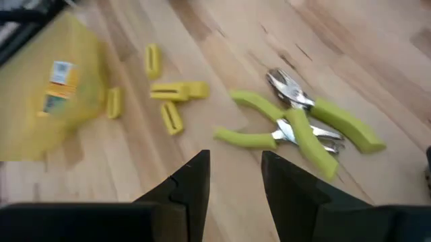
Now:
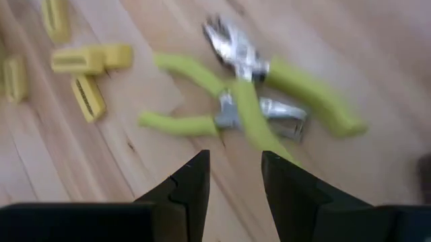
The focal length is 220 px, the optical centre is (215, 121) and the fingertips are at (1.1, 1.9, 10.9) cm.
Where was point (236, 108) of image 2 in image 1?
[292, 128]
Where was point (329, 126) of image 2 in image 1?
[357, 145]
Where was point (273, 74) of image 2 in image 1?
[317, 107]
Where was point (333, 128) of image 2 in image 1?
[360, 146]
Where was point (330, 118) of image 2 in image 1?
[358, 139]
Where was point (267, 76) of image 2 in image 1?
[313, 109]
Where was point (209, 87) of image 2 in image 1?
[269, 114]
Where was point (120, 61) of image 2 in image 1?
[201, 93]
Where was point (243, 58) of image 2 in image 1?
[295, 97]
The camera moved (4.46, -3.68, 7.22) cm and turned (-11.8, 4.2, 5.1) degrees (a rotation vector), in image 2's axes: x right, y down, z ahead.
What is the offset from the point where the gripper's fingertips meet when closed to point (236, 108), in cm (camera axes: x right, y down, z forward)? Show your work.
Match in image 1: (292, 128)
Lens distortion: small
With the camera's turn undone = (292, 128) rotated by (11.8, -4.2, -5.1) degrees = (274, 77)
Disparity in x = 274 - 236 = 38 px
Pixels from centre = 274 - 215 = 59 px
Depth = (focal length · move right - pixels from centre · move ahead) / disparity = (220 · 4.46 - 59 · 7.22) / 38 = (981.2 - 425.98) / 38 = 555.22 / 38 = 14.6 cm
Right of the camera = (x - centre x) · depth / focal length = (236 - 215) · 14.6 / 220 = 1.4 cm
Down from the camera = (y - centre y) · depth / focal length = (108 - 121) · 14.6 / 220 = -0.9 cm
From the fingertips = (right, down, depth) - fingertips = (1.4, -0.9, 14.6) - (1.1, 1.9, 10.9) = (0.3, -2.8, 3.7) cm
If I closed now, would that point be between the fingertips? no
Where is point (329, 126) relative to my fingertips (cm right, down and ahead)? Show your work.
Match in image 1: (357, 145)
Lens distortion: small
With the camera's turn undone = (357, 145) rotated by (11.8, -4.2, -5.1) degrees = (335, 88)
Disparity in y = 88 - 126 = -38 px
Pixels from centre = 88 - 121 = -33 px
Depth = (focal length · move down - pixels from centre · move ahead) / disparity = (220 · (-3.68) - (-33) · 7.22) / (-38) = (-809.6 - (-238.26)) / (-38) = -571.34 / (-38) = 15.0 cm
Right of the camera = (x - centre x) · depth / focal length = (329 - 215) · 15.0 / 220 = 7.8 cm
Down from the camera = (y - centre y) · depth / focal length = (126 - 121) · 15.0 / 220 = 0.3 cm
From the fingertips = (right, down, depth) - fingertips = (7.8, 0.3, 15.0) - (1.1, 1.9, 10.9) = (6.7, -1.6, 4.1) cm
If I closed now, would that point be between the fingertips? no
